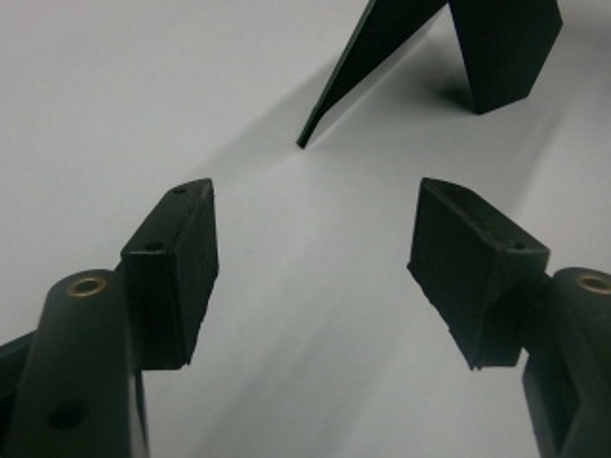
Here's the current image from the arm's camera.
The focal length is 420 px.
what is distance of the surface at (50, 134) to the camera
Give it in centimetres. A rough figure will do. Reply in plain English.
From the viewpoint of this photo, the surface at (50, 134) is 20 cm away.
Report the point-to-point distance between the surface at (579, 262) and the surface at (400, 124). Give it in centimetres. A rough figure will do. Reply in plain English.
As the crow flies, the surface at (579, 262) to the surface at (400, 124) is 12 cm.
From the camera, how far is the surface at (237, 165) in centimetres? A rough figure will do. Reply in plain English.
The surface at (237, 165) lies at roughly 21 cm from the camera.
